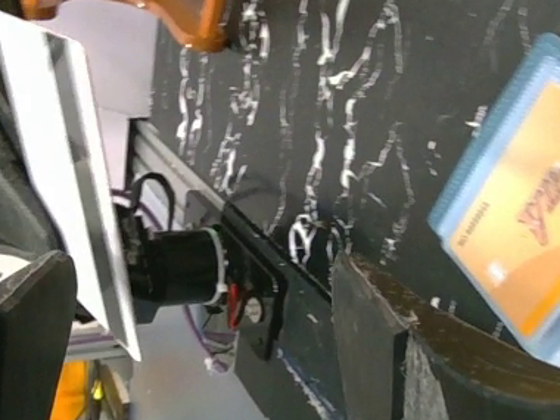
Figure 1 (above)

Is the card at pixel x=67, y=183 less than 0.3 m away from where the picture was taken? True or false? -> True
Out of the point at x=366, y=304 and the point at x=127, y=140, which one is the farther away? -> point at x=127, y=140
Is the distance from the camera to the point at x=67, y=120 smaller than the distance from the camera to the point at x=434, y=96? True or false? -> True
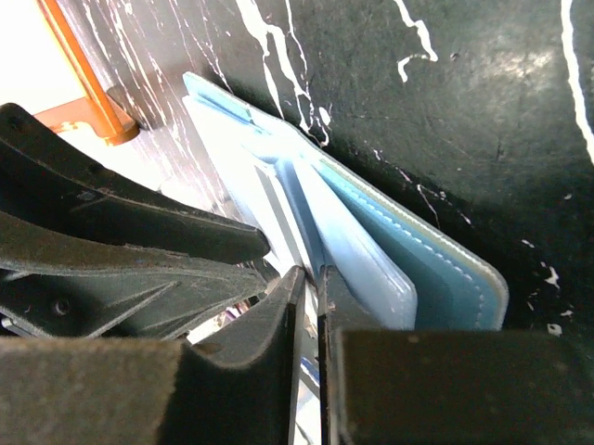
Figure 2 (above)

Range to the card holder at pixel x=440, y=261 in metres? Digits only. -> 0.085
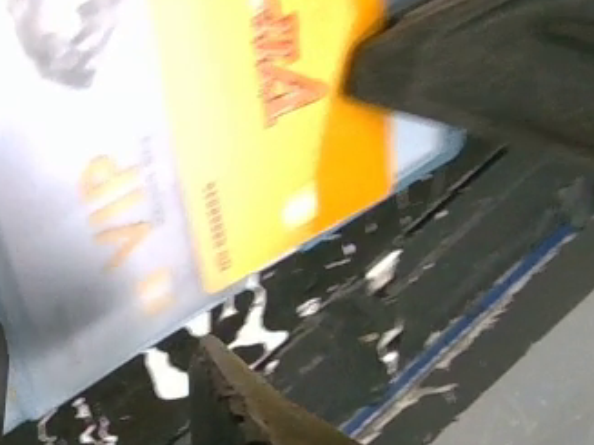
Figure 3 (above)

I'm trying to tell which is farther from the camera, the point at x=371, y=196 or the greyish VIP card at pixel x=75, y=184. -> point at x=371, y=196
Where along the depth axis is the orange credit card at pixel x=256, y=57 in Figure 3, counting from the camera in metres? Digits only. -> 0.156
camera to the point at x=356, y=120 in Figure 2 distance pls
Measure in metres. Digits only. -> 0.095
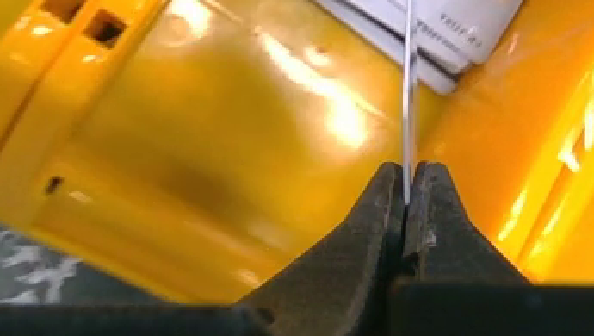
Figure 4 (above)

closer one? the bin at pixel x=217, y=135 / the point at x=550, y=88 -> point at x=550, y=88
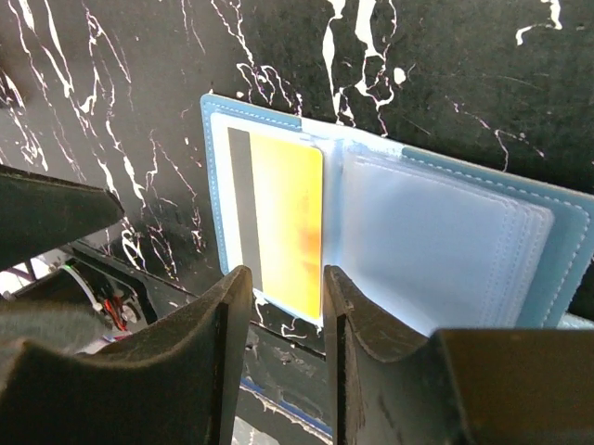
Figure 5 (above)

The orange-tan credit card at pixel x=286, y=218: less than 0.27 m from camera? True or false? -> True
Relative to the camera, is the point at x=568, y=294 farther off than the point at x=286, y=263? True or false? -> False
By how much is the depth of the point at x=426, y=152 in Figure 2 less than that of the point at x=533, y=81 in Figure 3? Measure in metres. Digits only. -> 0.088
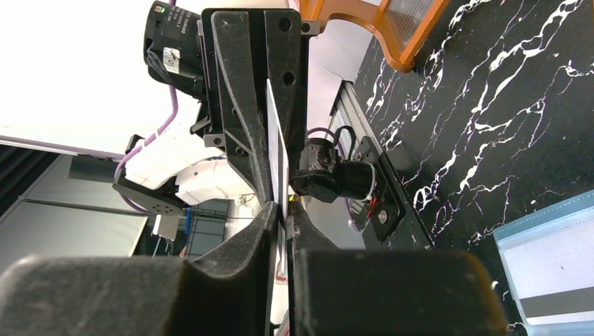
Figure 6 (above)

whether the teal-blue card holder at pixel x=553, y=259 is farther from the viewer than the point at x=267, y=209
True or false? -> True
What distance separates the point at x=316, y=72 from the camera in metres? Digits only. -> 0.707
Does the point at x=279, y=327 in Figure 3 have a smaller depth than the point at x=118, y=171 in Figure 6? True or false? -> True
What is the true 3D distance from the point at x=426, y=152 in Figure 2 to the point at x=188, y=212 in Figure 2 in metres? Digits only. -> 0.133
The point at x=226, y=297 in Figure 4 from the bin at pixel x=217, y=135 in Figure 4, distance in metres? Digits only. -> 0.056
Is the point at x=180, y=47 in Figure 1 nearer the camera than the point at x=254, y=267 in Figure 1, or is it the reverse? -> point at x=254, y=267 in Figure 1
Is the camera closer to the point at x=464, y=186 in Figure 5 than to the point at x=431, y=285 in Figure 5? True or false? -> True
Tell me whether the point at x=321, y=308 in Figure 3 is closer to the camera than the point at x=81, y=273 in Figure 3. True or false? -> False
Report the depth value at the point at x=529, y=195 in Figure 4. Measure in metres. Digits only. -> 0.194
